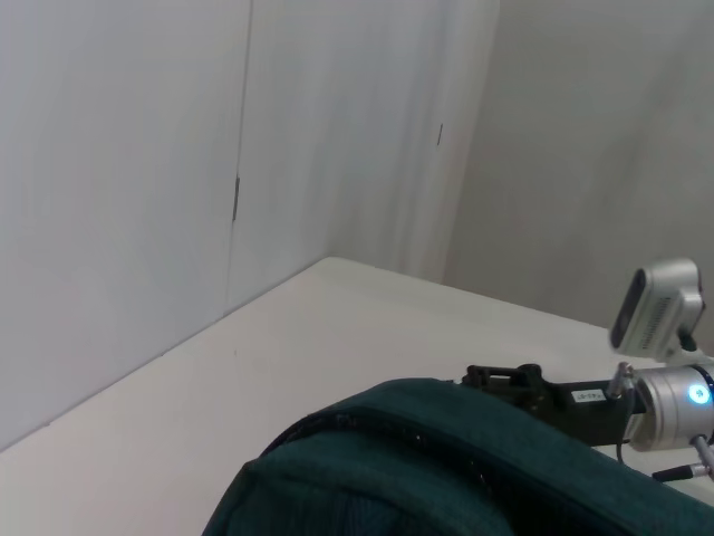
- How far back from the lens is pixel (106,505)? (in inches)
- 16.4 in.
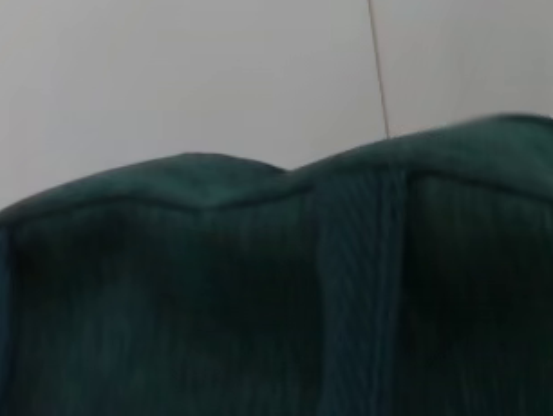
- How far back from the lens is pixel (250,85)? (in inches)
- 23.2 in.
